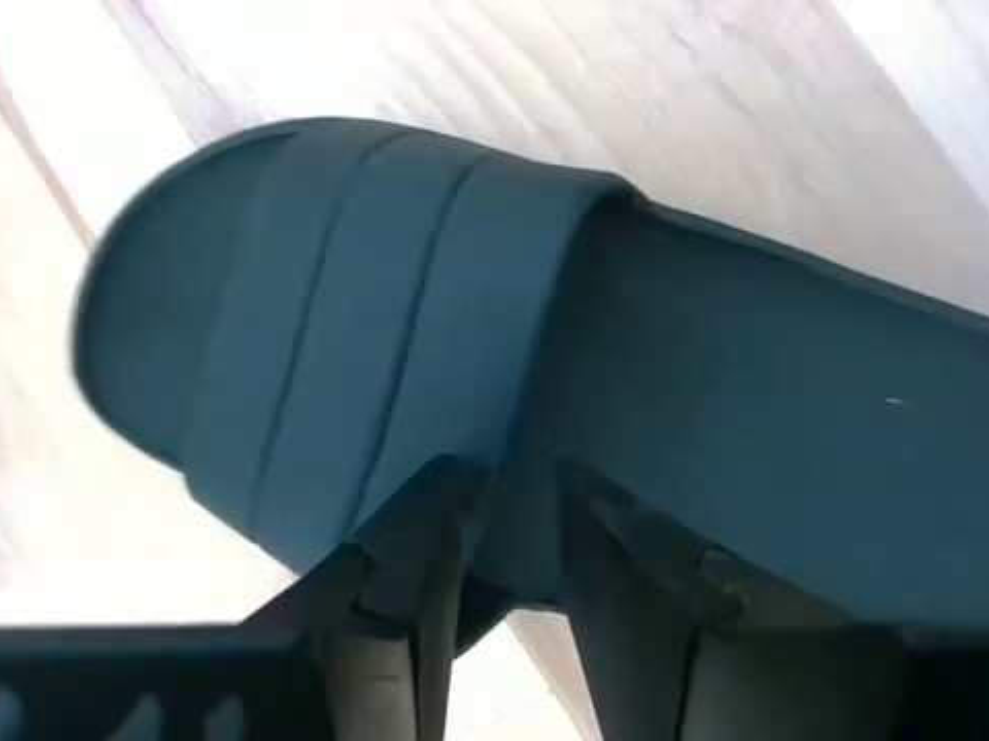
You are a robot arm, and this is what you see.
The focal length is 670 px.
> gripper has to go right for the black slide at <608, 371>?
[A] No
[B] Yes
B
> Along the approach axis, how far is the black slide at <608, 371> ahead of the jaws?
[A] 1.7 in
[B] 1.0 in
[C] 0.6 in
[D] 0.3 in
A
